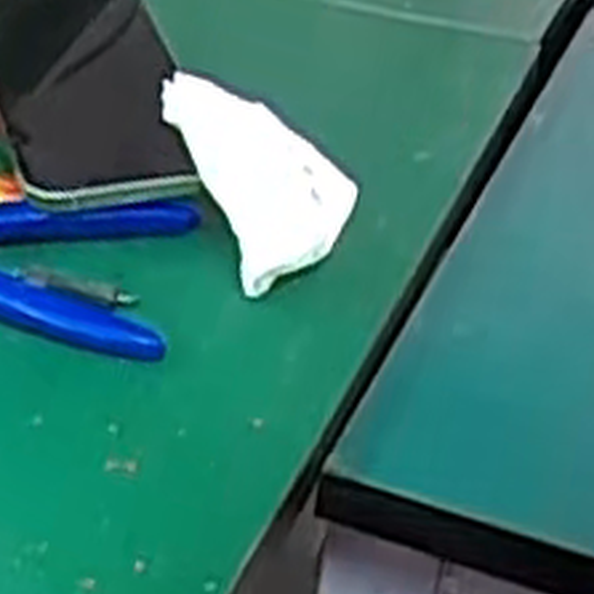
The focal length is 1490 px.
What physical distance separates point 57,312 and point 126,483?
0.238 ft

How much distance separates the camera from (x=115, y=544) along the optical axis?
38.5 centimetres

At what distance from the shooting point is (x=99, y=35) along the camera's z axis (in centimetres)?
56.3

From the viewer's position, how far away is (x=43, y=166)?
23.77 inches

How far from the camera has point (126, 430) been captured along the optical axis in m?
0.42

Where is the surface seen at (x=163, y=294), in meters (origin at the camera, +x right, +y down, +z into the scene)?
(-0.042, -0.001, 0.471)

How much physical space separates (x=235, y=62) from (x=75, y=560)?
1.296 feet

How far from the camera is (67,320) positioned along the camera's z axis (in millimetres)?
453

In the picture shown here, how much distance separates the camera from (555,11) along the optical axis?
0.67 m

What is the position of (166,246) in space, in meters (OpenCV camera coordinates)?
(-0.044, -0.017, 0.496)

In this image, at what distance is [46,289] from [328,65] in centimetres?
27.7

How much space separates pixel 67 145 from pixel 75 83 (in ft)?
0.10

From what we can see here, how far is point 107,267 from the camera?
1.586 ft

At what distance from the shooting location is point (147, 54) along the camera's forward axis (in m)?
0.56

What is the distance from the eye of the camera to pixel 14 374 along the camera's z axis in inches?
17.41

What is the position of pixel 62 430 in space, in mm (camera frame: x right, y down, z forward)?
(-67, 38, 422)

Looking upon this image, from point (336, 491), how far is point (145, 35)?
0.690ft
